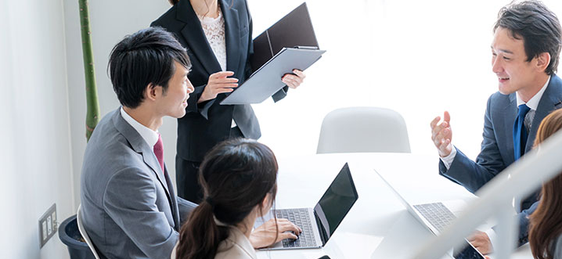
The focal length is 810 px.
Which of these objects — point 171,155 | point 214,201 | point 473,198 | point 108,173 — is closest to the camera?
point 214,201

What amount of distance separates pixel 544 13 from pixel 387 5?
114cm

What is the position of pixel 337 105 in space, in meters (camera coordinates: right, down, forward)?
(0.27, -0.12, 3.90)

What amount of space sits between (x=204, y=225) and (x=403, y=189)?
1.22 m

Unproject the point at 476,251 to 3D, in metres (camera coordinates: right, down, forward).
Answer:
(0.50, 0.32, 2.16)

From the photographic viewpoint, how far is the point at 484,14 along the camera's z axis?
364 centimetres

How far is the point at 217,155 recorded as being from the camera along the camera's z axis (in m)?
1.76

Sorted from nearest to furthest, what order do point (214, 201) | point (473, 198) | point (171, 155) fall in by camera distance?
1. point (214, 201)
2. point (473, 198)
3. point (171, 155)

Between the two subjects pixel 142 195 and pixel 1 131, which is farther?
pixel 1 131

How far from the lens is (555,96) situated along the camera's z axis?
2.62 metres

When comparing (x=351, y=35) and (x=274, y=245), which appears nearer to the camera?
(x=274, y=245)

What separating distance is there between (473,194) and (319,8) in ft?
4.36

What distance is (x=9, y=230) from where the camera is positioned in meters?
3.06

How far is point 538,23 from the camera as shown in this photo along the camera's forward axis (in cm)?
260

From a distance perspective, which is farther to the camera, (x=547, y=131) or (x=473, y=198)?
(x=473, y=198)

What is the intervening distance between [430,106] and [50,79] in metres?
1.73

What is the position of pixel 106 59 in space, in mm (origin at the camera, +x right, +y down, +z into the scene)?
(-793, -317, 3610)

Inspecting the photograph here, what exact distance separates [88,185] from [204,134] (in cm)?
85

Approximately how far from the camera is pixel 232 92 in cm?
301

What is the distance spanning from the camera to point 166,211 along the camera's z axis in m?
2.36

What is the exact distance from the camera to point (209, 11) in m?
3.03

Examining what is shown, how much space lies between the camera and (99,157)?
2.26 meters

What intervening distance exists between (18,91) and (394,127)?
1.52 metres
